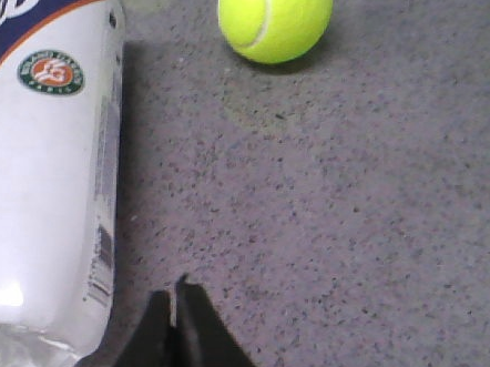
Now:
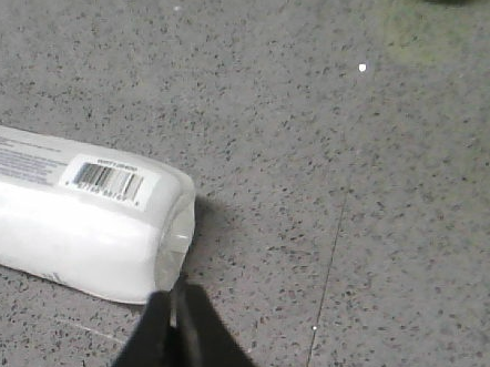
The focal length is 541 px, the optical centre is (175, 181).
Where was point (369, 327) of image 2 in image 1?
hidden
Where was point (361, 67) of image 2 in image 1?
hidden
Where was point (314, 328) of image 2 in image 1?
hidden
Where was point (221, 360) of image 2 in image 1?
on the gripper
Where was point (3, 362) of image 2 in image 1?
out of view
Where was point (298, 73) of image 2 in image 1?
hidden
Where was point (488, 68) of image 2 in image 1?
out of view
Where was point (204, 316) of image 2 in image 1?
on the gripper
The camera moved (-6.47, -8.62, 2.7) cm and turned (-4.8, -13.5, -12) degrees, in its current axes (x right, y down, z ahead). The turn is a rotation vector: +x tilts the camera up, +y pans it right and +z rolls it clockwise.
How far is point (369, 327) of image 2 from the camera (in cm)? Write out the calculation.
In image 1: hidden, so can't triangulate
Depth ≈ 25.8 cm
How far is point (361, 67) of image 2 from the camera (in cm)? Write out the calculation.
In image 1: hidden, so can't triangulate
Depth ≈ 35.7 cm
